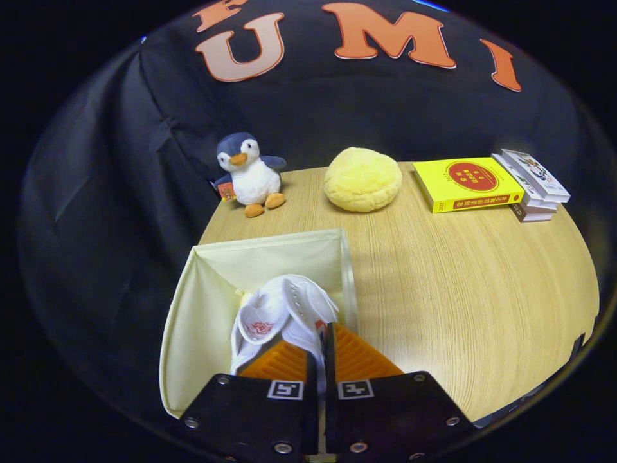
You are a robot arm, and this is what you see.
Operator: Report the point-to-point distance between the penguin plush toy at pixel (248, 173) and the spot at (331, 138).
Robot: Around 31.2cm
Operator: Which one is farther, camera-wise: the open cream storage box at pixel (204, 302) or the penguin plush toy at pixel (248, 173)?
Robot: The penguin plush toy
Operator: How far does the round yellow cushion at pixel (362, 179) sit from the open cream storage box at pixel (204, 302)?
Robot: Around 35.9cm
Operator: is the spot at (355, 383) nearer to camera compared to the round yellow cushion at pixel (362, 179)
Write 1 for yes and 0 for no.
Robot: 1
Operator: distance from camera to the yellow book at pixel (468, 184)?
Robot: Around 37.6cm
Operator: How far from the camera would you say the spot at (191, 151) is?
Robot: Around 70.6cm
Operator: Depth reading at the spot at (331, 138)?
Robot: Around 60.8cm
